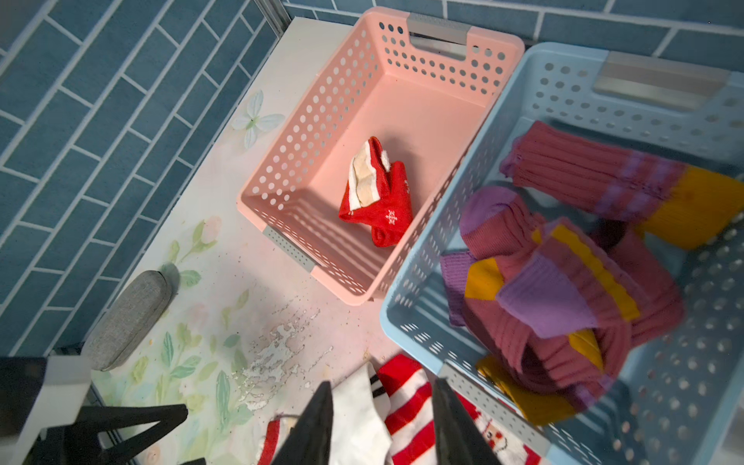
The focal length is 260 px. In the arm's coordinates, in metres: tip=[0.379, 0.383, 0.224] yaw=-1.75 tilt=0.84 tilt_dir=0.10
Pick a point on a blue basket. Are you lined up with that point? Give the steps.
Blue basket: at (662, 417)
Going straight down, the gripper lands at: (421, 362)
Error right in the image ≈ 0.165 m
Error up in the image ≈ -0.030 m
Image right, in the arm's axes = (cos(yaw), sin(yaw)) = (cos(-1.75), sin(-1.75)) = (-0.178, -0.984)
Image up, in the arm's axes = (-sin(yaw), cos(yaw)) = (0.984, -0.178)
Move = error right × image right + error up × image up = 0.165 × (-0.178, -0.984) + (-0.030) × (0.984, -0.178) = (-0.059, -0.157) m
New position = tip + move = (0.379, 0.383) + (-0.059, -0.157) = (0.320, 0.226) m
Length of the move = √((-0.059)² + (-0.157)²) = 0.168 m
Lined up (within 0.02 m)? 0.168 ≥ 0.02, so no
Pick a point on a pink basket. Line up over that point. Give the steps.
Pink basket: at (393, 91)
Going straight down, the gripper lands at: (421, 362)
Error right in the image ≈ -0.035 m
Error up in the image ≈ 0.345 m
Image right, in the arm's axes = (cos(yaw), sin(yaw)) = (cos(-1.75), sin(-1.75)) = (-0.178, -0.984)
Image up, in the arm's axes = (-sin(yaw), cos(yaw)) = (0.984, -0.178)
Move = error right × image right + error up × image up = -0.035 × (-0.178, -0.984) + 0.345 × (0.984, -0.178) = (0.346, -0.027) m
New position = tip + move = (0.379, 0.383) + (0.346, -0.027) = (0.725, 0.356) m
Length of the move = √(0.346² + (-0.027)²) = 0.347 m
Lined up already (within 0.02 m)? 0.347 ≥ 0.02, so no
